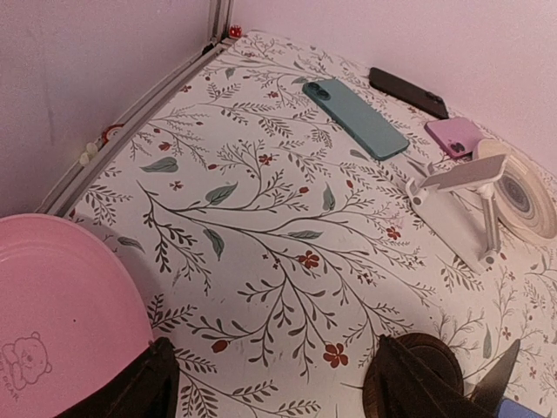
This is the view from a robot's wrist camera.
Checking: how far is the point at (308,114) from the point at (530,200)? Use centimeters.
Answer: About 37.0 cm, straight-line.
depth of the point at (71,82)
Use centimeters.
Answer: It's 23.1 cm away.
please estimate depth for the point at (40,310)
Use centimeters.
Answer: I'd say 15.1 cm.
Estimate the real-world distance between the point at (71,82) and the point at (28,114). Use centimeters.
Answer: I get 6.0 cm.
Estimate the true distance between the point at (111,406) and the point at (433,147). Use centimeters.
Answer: I get 42.1 cm.
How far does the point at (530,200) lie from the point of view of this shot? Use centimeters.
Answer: Estimated at 34.3 cm.
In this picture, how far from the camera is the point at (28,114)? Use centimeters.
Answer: Looks like 19.2 cm.
